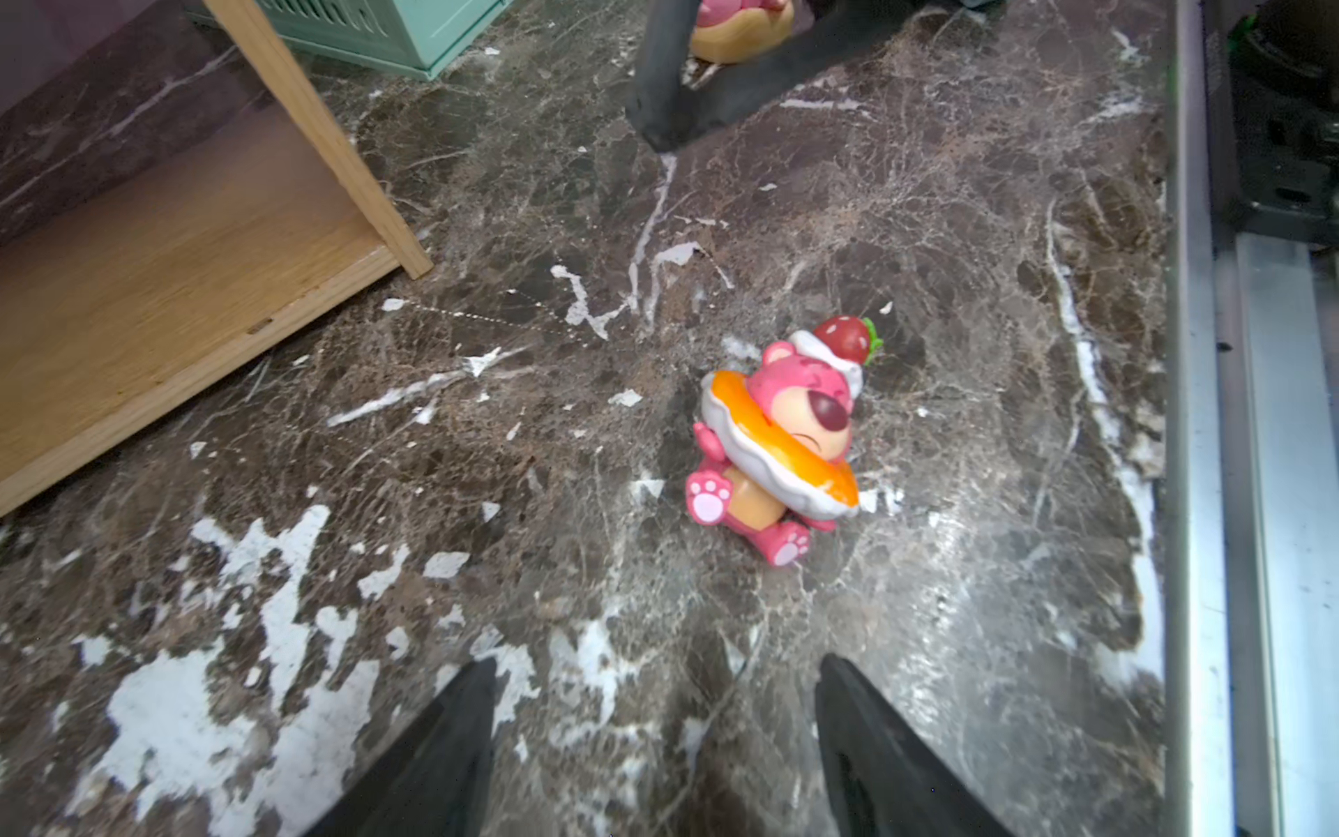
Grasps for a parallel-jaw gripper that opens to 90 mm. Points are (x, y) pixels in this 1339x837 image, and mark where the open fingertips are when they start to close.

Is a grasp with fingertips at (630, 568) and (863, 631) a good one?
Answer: No

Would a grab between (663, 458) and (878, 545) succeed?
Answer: Yes

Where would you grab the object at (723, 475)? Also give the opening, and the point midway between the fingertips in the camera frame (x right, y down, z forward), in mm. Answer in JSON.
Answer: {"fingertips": [[668, 426], [884, 462]], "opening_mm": 68, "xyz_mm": [38, 8, 151]}

